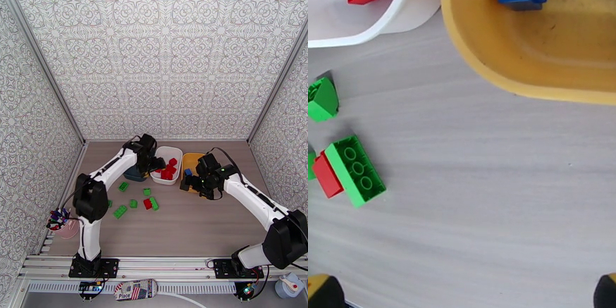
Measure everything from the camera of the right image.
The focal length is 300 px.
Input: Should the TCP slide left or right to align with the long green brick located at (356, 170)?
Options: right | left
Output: left
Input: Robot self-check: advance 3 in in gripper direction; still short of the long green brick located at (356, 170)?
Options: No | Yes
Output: Yes
